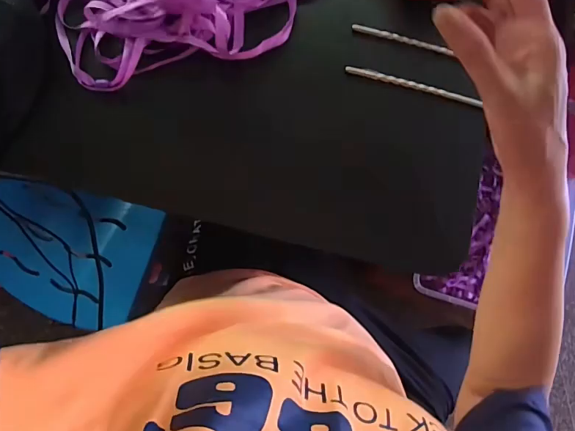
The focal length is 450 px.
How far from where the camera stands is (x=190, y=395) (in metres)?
0.217

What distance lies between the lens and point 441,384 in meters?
0.601

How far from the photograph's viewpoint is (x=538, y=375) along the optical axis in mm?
312

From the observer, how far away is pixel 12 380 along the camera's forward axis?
153 mm

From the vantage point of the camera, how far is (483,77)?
0.215 meters

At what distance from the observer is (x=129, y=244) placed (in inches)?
29.27
